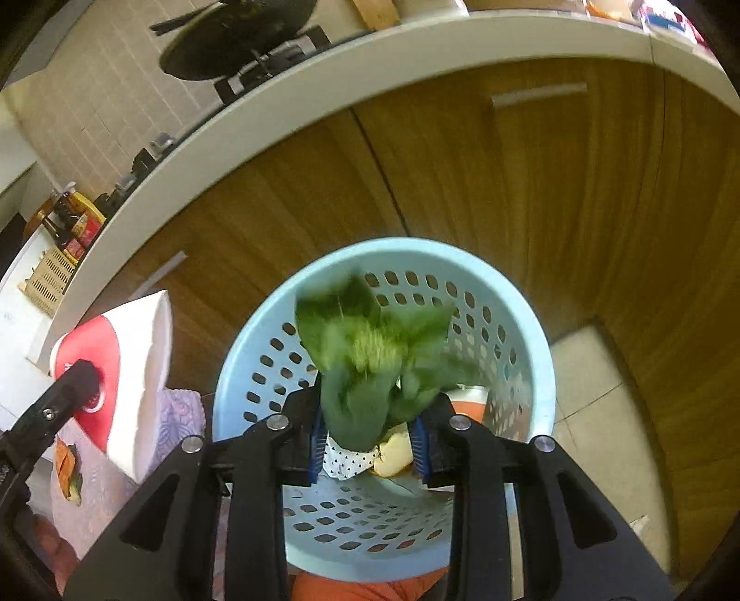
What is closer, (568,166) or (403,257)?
(403,257)

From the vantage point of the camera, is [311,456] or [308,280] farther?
[308,280]

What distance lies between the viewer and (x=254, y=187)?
0.24 m

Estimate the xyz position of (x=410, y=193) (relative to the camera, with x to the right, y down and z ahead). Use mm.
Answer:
(43, -114, 285)

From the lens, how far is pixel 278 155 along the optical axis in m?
0.23

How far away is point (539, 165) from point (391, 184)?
187 mm

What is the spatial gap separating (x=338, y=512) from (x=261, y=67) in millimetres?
620

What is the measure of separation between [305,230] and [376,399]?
251 millimetres

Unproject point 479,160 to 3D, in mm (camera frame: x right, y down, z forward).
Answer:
(119, -151, 262)

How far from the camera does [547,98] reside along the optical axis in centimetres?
20.1

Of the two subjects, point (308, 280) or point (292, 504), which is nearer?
point (292, 504)

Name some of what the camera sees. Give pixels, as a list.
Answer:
- black pan (231, 42)

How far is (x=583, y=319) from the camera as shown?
1.989ft

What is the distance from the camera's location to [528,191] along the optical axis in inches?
11.75

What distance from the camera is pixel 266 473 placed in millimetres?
57

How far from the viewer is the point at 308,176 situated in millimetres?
251

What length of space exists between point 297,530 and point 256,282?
0.28m

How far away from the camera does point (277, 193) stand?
0.26 m
